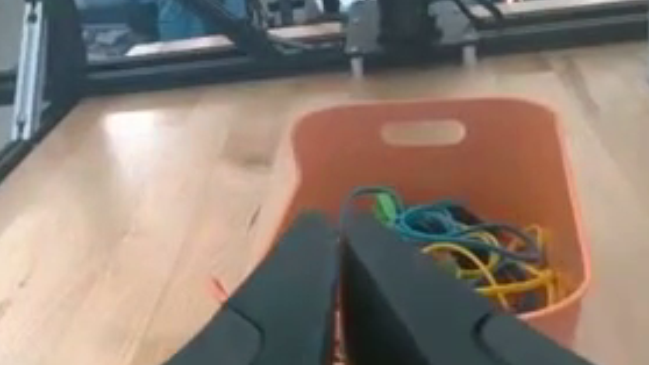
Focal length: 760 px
Q: Which has more distance from the camera: the spot at pixel (550, 66) or the spot at pixel (319, 296)?
A: spot at pixel (550, 66)
Q: What's the spatial distance between the spot at pixel (319, 296) and the spot at pixel (505, 61)? (Unit: millimeters)
A: 693
Q: whats closer to the camera the spot at pixel (643, 119) or the spot at pixel (338, 259)
A: spot at pixel (338, 259)
Q: Compute the depth of the spot at pixel (505, 61) in camera coordinates. (Unit: millimeters)
A: 739
Q: What depth does the camera see the spot at pixel (40, 149) at? (Unit: millimeters)
A: 673
